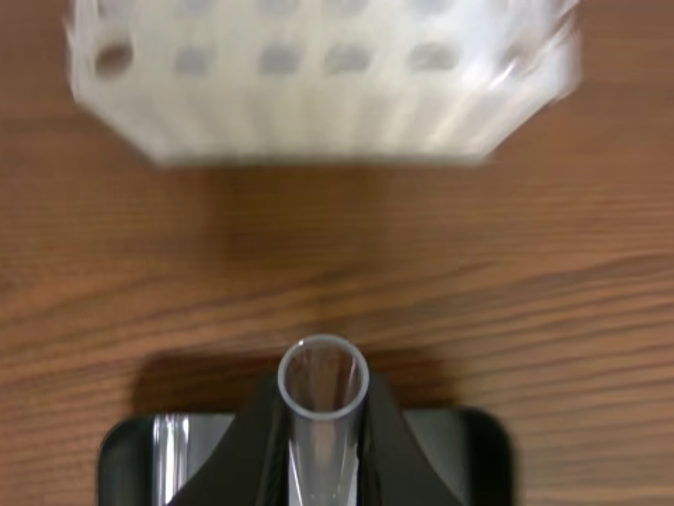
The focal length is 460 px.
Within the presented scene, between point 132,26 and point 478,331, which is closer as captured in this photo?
point 132,26

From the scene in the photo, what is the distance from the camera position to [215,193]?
0.259 meters

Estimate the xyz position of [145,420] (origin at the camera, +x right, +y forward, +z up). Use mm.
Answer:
(-96, 225, -84)

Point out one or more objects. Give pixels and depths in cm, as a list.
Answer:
- rack (312, 70): 18.0 cm

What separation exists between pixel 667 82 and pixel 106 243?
33.8 cm

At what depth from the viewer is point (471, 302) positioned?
0.837ft

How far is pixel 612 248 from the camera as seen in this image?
261mm

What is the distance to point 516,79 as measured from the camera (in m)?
0.185

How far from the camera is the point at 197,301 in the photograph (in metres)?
0.251

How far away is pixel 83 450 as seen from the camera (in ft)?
0.788

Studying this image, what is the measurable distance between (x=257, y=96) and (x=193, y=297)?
0.377 feet

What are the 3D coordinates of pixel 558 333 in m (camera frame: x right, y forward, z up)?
(0.121, 0.254, -0.044)

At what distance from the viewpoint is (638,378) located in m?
0.252

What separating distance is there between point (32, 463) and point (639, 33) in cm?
42.3

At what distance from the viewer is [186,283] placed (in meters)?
0.252

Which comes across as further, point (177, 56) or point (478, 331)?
point (478, 331)

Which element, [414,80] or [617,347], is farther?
[617,347]

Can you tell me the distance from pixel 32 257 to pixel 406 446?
25.9 cm
